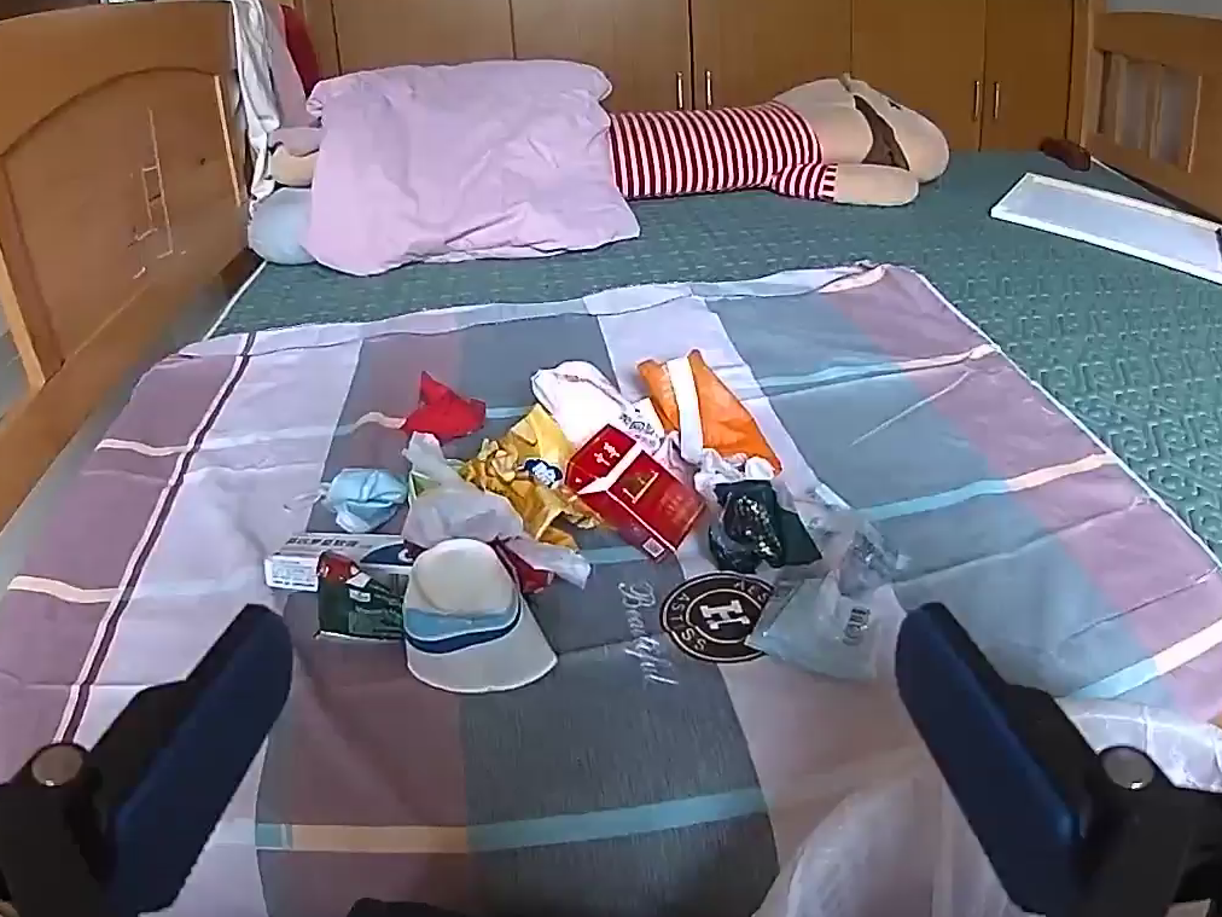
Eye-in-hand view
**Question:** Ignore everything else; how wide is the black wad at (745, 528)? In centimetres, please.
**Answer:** 6.5 cm

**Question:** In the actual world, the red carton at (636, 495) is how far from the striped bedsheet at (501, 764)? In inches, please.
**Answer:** 8.3 in

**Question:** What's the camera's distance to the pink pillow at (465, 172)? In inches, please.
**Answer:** 42.4 in

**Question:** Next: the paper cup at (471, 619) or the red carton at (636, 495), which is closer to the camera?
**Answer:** the paper cup

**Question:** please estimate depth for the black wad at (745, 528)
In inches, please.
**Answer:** 18.7 in

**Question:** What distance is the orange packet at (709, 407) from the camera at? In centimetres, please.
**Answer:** 61.5 cm

